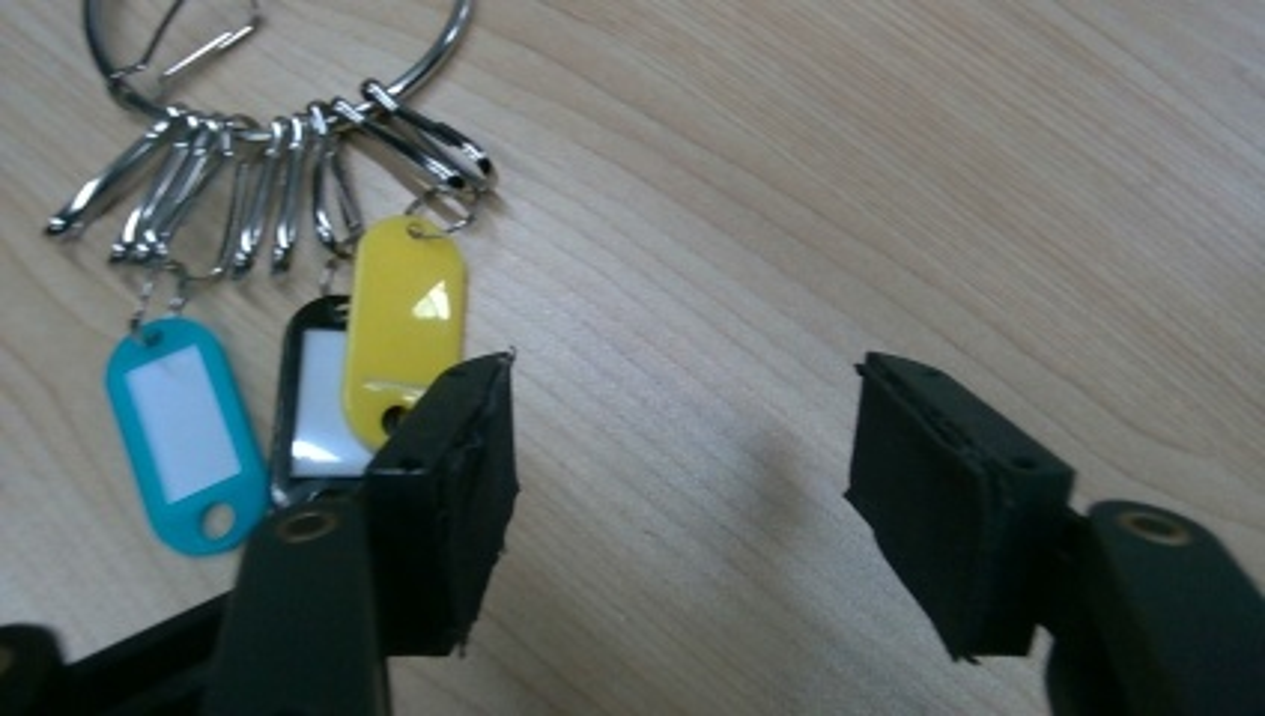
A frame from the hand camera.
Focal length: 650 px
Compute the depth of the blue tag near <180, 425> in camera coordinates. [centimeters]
12.1 cm.

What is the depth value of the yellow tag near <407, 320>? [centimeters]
12.6 cm.

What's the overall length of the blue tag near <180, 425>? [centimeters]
4.7 cm.

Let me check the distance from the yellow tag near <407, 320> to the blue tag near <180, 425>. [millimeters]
46 mm.

